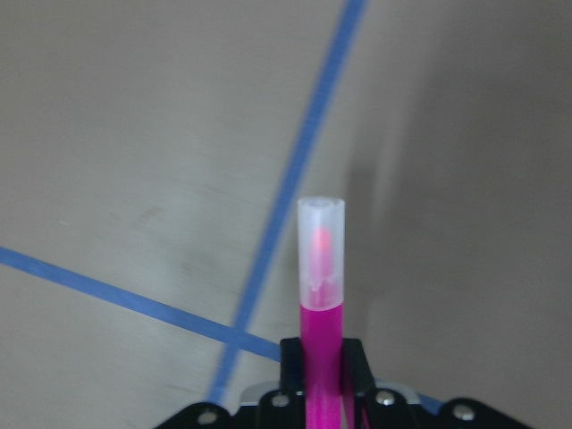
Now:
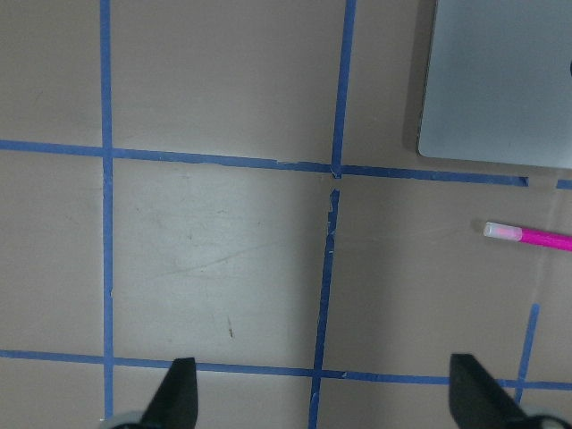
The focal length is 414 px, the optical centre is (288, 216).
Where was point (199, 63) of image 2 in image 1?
[460, 233]
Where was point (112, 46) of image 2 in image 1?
[308, 162]
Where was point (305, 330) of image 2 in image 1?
out of view
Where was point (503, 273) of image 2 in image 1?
out of view
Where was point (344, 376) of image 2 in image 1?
out of view
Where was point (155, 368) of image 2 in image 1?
out of view
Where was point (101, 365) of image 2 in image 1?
out of view
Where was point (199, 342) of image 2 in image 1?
out of view
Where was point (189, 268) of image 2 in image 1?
out of view
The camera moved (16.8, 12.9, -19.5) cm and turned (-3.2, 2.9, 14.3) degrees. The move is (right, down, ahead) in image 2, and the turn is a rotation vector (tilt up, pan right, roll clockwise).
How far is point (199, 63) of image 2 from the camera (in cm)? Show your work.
In image 1: (460, 233)
Lens distortion: small
With the camera's turn undone = (460, 233) rotated by (3.2, -2.9, -14.3) degrees = (432, 170)
Shift in x = 432 - 199 = 233 px
Pixels from centre = 432 - 288 = 144 px
Depth = (focal length * move right - pixels from centre * move ahead) / shift = (414 * 16.8 - 144 * (-19.5)) / 233 = (6955.2 - (-2808)) / 233 = 9763.2 / 233 = 41.9 cm
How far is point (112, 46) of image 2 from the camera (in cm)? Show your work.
In image 1: (308, 162)
Lens distortion: small
With the camera's turn undone = (308, 162) rotated by (3.2, -2.9, -14.3) degrees = (270, 138)
Shift in x = 270 - 112 = 158 px
Pixels from centre = 270 - 288 = -18 px
Depth = (focal length * move right - pixels from centre * move ahead) / shift = (414 * 16.8 - (-18) * (-19.5)) / 158 = (6955.2 - 351) / 158 = 6604.2 / 158 = 41.8 cm
